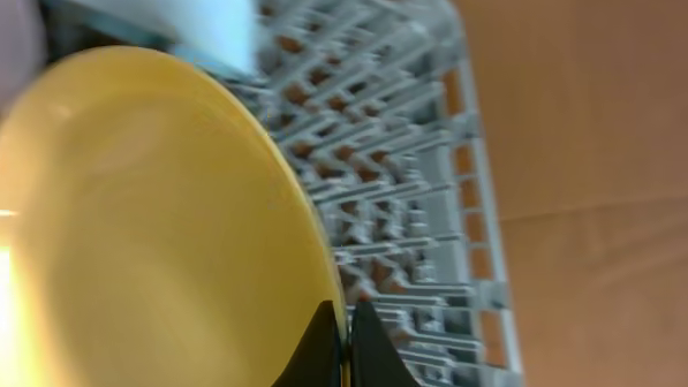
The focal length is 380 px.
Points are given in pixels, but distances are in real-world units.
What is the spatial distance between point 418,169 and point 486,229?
102mm

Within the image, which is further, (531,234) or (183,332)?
(531,234)

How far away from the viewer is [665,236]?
1.402 feet

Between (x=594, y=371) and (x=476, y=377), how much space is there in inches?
7.81

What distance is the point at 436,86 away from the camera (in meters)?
0.455

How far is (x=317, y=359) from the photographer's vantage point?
6.8cm

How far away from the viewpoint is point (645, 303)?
441mm

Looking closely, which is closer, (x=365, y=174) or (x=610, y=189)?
(x=365, y=174)

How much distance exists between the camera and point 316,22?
1.255 feet

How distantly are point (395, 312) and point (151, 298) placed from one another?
284mm

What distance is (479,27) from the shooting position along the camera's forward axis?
58.6cm

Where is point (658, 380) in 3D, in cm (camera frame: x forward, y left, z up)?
(43.3, -36.2, -21.6)

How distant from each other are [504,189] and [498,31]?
238 mm

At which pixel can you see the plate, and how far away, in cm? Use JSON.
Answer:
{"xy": [146, 242], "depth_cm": 14.5}

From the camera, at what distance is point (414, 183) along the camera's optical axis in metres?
0.440

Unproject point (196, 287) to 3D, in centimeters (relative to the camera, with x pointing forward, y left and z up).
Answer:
(13.8, 5.5, -3.5)

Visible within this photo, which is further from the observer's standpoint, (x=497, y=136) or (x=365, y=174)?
(x=497, y=136)

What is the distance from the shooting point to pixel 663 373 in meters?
0.430
